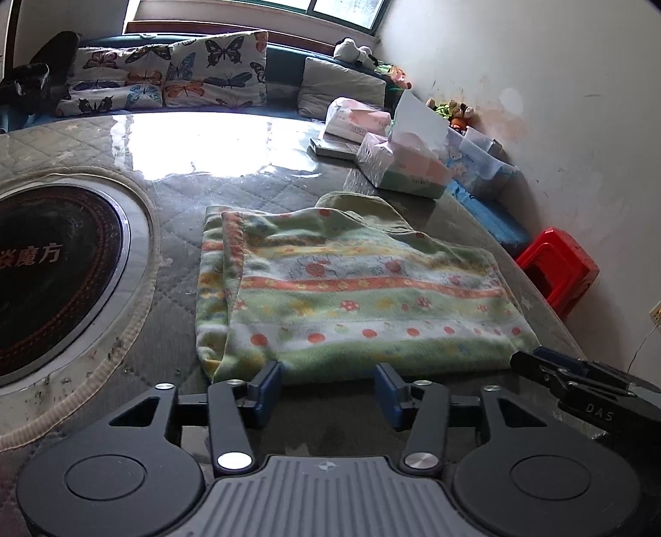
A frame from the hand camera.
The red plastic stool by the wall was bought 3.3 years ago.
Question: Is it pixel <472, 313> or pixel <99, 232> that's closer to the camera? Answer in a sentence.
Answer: Of pixel <99, 232> and pixel <472, 313>, the one nearer the lens is pixel <99, 232>.

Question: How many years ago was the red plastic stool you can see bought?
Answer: It was bought 3.3 years ago.

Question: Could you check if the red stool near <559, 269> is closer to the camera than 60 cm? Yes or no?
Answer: no

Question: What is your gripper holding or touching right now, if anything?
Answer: Nothing that I can see

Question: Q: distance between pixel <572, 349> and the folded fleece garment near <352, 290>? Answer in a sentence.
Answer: The estimated distance from the folded fleece garment near <352, 290> to pixel <572, 349> is 33.2 cm.

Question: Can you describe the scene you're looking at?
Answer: A folded, patterned green and white cloth lies on a table with a quilted-looking cover, next to a large round black panel. Behind it are tissue packs, a clear plastic bin and a sofa with butterfly-print cushions under a window. A red plastic stool stands by the wall on the right.

